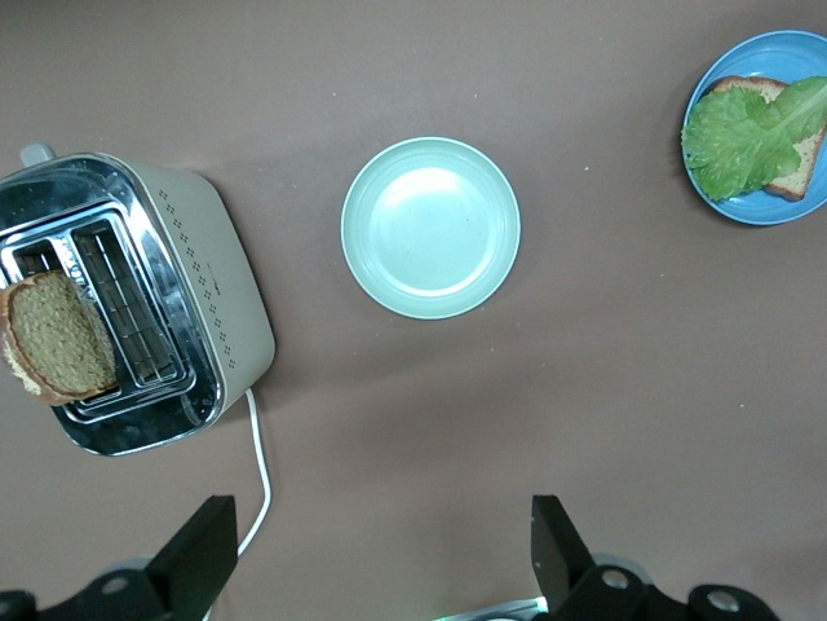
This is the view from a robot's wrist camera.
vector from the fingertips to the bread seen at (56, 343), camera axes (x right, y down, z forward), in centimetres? (-28.0, -4.0, 23.4)
